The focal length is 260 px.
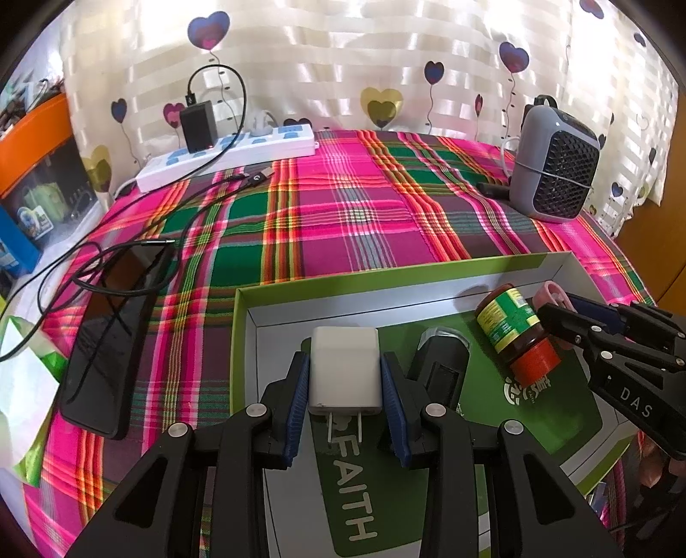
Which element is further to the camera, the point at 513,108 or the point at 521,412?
the point at 513,108

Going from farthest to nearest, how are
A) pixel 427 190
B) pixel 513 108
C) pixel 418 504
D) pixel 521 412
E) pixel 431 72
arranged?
pixel 513 108 > pixel 431 72 > pixel 427 190 > pixel 521 412 > pixel 418 504

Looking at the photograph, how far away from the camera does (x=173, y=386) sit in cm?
12.1

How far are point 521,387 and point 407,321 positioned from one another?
0.08 meters

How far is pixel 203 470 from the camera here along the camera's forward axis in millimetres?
62

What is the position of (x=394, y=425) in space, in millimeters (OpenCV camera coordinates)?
(18, 46, 81)

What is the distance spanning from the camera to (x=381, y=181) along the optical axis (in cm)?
25.9

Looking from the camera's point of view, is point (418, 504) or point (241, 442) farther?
point (418, 504)

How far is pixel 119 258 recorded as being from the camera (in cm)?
17.1

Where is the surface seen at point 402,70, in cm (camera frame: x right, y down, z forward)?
(9.3, -34.4, 29.6)

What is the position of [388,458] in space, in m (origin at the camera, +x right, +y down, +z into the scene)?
(0.021, 0.077, 0.103)

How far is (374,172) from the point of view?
27.4 cm

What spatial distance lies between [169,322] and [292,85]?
0.36 metres

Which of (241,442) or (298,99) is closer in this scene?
(241,442)

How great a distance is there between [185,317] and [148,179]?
0.25 meters

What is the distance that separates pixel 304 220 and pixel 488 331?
16.0cm

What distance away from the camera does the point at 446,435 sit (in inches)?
2.53

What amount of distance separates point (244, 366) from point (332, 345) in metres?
0.04

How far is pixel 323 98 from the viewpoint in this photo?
1.079ft

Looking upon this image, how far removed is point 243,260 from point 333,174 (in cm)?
14.5

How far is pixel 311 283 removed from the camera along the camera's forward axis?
128 millimetres

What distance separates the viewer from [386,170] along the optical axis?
28.0cm

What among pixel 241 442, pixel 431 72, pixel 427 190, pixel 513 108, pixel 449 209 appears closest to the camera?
pixel 241 442
